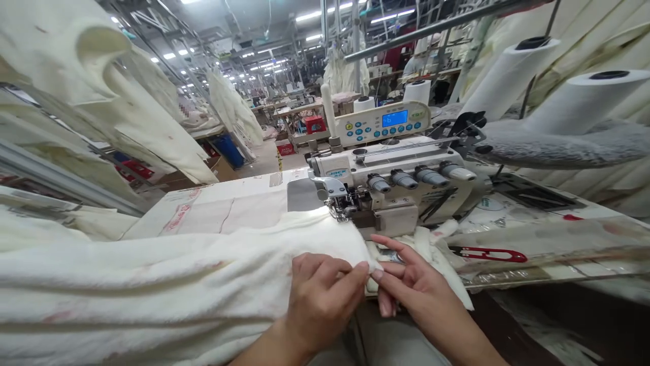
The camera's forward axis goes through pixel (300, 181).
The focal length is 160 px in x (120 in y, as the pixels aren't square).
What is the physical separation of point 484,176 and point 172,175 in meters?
2.304

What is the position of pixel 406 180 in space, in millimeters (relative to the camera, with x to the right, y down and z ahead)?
(140, -1, 210)

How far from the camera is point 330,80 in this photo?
226.2 centimetres

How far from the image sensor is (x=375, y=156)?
0.790 feet

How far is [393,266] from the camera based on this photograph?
19.2 cm

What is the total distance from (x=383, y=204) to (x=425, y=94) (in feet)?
1.373

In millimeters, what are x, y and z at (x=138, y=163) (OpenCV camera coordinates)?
(-4512, -635, 4416)

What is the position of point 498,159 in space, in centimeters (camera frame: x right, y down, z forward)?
(35.8, -5.2, 28.7)

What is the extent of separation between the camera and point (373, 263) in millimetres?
193

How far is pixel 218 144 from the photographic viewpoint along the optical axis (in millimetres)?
2291

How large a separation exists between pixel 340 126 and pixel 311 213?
20.5 centimetres

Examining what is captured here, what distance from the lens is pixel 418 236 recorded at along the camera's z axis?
29.5 cm

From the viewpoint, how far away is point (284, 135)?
2.564 m

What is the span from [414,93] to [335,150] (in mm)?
371

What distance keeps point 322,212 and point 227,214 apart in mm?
370

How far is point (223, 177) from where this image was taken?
176.5 cm

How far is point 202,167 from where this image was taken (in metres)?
0.728

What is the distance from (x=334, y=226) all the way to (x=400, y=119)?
0.253 metres

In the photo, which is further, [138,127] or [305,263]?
[138,127]
